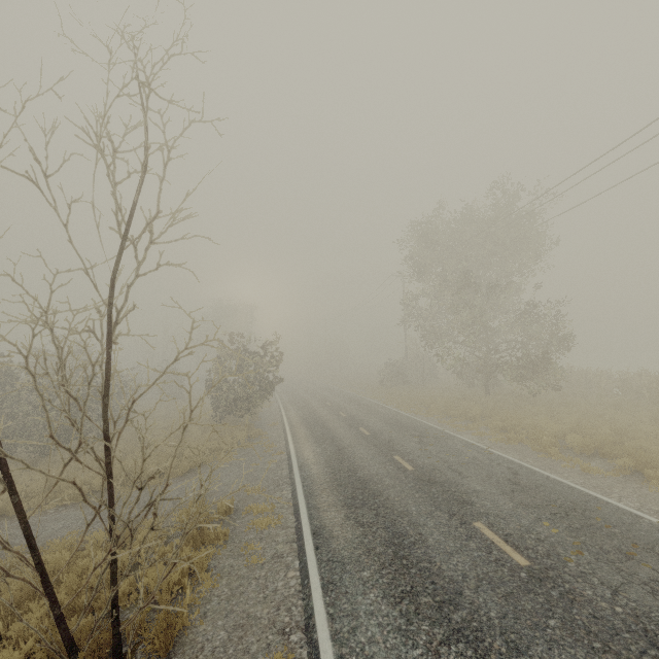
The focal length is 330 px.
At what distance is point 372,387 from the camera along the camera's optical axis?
33594mm

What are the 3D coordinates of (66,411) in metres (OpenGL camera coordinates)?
(-3.75, -1.17, -4.70)

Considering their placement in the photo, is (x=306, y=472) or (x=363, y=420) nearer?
(x=306, y=472)

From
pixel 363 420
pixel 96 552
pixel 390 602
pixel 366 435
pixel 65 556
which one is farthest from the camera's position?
pixel 363 420

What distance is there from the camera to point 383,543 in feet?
22.3

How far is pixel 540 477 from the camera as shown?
9523 mm

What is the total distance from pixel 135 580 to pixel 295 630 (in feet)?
11.8

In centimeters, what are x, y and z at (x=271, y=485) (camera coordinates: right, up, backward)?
(-194, -521, -1101)

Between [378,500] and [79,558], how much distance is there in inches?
273

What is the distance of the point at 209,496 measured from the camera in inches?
413

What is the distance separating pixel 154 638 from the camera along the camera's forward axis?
15.4ft

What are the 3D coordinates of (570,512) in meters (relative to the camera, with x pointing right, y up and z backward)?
(5.44, -4.11, -7.42)

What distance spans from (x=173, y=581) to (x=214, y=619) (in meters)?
1.00

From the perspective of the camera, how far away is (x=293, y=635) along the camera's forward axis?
16.3ft

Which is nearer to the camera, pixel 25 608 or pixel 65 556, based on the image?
pixel 25 608

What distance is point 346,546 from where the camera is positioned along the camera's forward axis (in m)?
6.86

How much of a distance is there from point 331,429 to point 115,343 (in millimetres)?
13719

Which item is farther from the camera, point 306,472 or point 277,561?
point 306,472

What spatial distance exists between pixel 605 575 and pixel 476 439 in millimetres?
9197

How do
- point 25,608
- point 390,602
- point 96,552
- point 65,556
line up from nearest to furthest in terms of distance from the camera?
point 390,602 < point 25,608 < point 65,556 < point 96,552

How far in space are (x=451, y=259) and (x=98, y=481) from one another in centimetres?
2175

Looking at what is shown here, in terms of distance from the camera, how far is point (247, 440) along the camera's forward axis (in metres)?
17.5
